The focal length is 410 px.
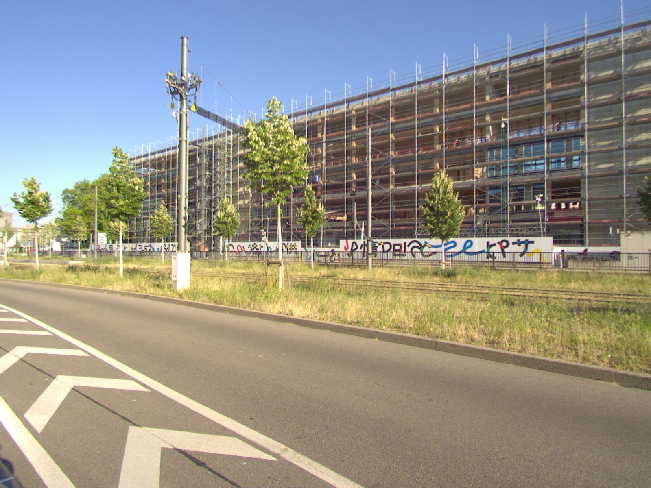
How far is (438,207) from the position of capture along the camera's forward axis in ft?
80.7

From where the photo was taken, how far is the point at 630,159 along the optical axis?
36932 mm

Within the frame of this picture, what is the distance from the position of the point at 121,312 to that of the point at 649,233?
118 ft

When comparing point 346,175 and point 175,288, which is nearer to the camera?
point 175,288

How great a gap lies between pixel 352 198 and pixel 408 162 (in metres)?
7.78

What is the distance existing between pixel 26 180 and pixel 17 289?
37.1 ft

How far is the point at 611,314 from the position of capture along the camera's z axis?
936 centimetres

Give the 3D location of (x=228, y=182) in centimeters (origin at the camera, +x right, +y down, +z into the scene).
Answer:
(-1611, -986, 6620)

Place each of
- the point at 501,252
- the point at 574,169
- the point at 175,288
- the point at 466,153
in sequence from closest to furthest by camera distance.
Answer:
the point at 175,288, the point at 501,252, the point at 574,169, the point at 466,153

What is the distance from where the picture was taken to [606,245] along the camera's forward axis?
36298 mm

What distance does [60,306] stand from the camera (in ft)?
34.3

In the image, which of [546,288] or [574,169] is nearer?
[546,288]

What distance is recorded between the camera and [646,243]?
3140cm

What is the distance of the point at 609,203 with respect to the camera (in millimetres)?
37688

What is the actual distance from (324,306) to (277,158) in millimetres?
5158

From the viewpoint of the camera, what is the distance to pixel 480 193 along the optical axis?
48599 mm

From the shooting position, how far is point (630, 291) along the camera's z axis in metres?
16.7

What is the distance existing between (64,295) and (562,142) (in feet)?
133

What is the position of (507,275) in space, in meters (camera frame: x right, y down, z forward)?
(8.70, 1.47, 20.21)

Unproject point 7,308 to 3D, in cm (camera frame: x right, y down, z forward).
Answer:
(-840, 165, 1012)

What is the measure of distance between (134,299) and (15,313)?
10.3ft

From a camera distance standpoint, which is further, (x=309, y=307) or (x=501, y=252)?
(x=501, y=252)

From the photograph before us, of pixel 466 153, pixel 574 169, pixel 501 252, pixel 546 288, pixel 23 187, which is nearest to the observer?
pixel 546 288
